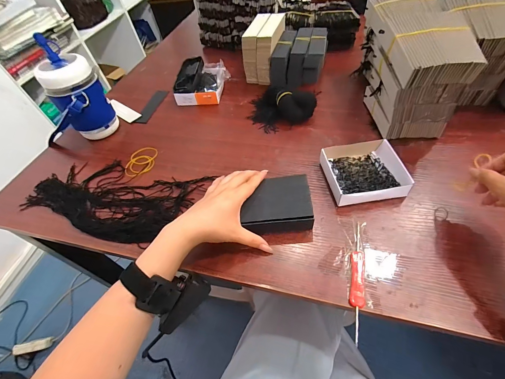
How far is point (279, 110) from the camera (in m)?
0.482
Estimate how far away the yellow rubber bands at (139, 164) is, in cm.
47.8
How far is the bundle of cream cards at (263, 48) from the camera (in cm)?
60.4
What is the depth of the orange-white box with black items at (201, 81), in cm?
59.1
